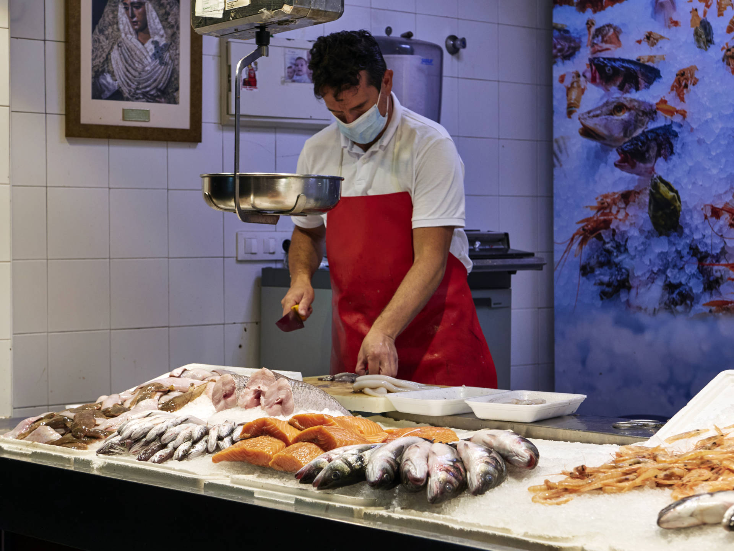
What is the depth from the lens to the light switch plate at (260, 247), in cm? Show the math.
Opposite edges: (236, 237), (290, 236)
Actual size across the line of sight ≈ 26.3 cm
Size in pixels = √((290 − 236)² + (237 − 236)²) = 54 px
Focal length ≈ 830 px
Depth = focal length × actual size ÷ size in pixels = 830 × 26.3 ÷ 54 = 404.2 cm
